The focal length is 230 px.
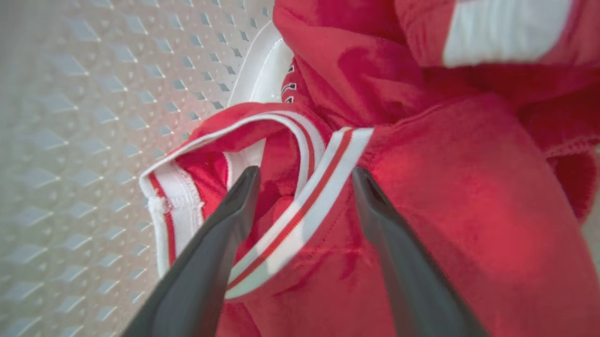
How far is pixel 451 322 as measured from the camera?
0.05 meters
